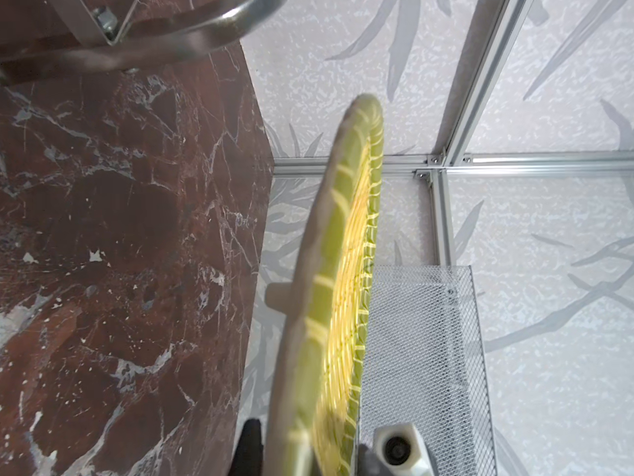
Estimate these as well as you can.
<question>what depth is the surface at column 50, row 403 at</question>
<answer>Around 183 millimetres.</answer>
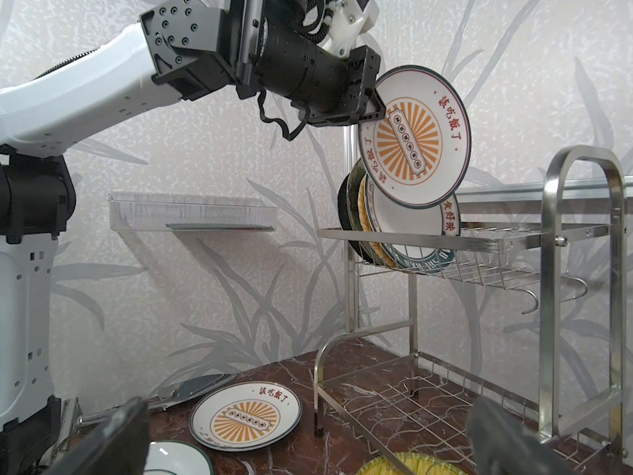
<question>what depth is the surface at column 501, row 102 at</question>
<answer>Around 649 millimetres.</answer>
